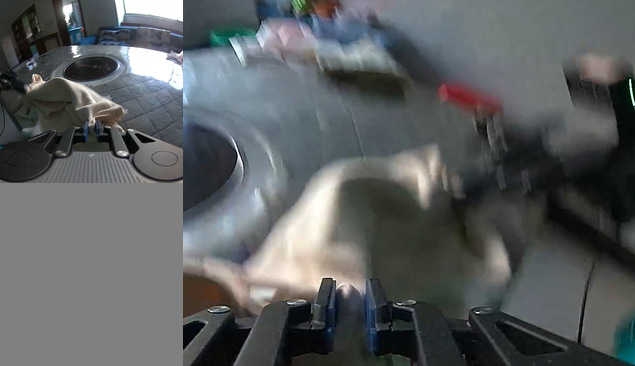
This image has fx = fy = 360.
distance camera point <366, 134>
Answer: Approx. 46.3 centimetres.
Find the distance between point <314, 84> and the camera.
Answer: Approx. 59.2 centimetres.
How far is point <532, 142> to point <366, 134>?
Answer: Approx. 22.0 centimetres.
Distance of point <533, 34> from the lens?
Answer: Approx. 159.4 centimetres.
Where along the depth axis is point <239, 185>, counting from the camera?
Answer: Approx. 29.6 centimetres.
Of point <532, 142> and point <430, 148>, is the latter farther from the camera?
Answer: Yes.
